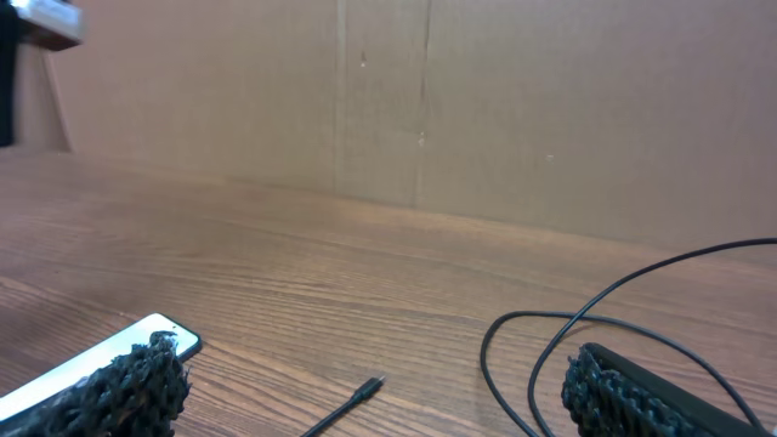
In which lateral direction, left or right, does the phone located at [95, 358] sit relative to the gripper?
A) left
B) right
A) left
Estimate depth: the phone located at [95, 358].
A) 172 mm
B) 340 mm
B) 340 mm
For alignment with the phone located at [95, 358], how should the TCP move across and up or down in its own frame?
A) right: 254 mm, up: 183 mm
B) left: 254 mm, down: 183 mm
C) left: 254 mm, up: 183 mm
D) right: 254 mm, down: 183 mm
B) left: 254 mm, down: 183 mm
